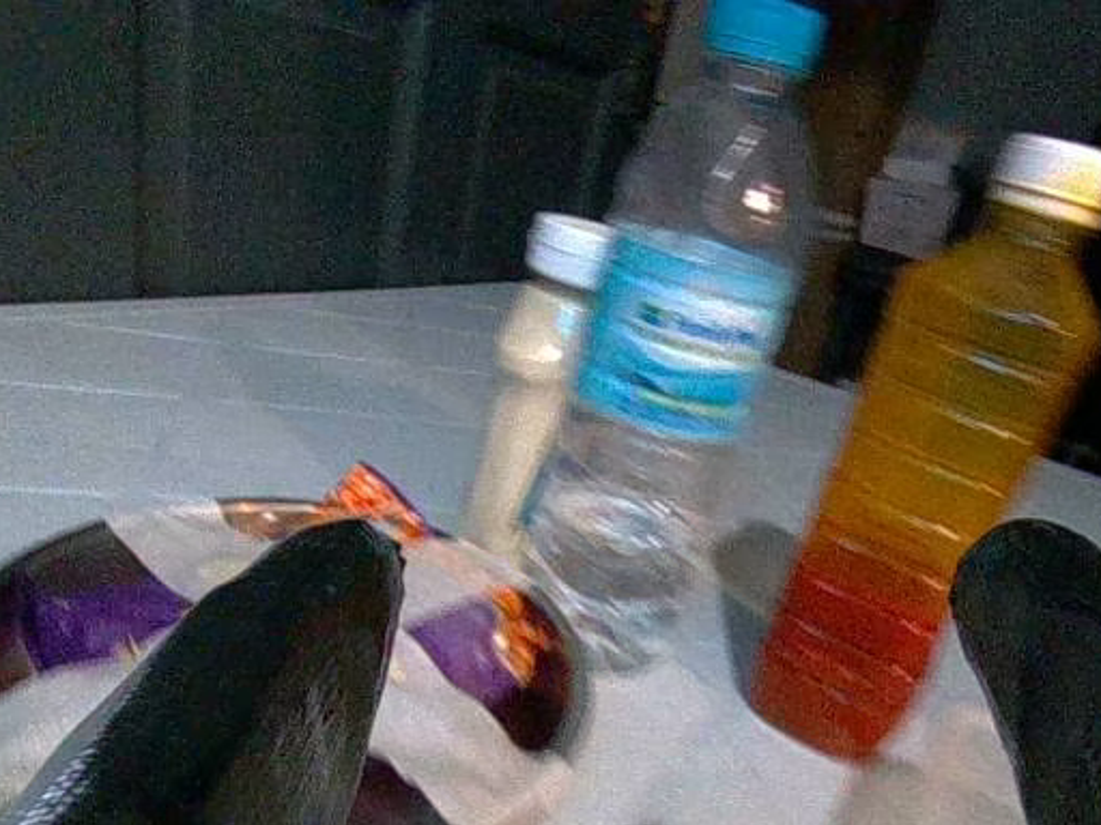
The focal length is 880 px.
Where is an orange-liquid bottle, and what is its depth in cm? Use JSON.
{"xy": [988, 344], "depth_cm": 22.2}
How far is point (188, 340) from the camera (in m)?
0.520
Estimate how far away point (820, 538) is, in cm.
26.4
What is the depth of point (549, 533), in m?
0.289
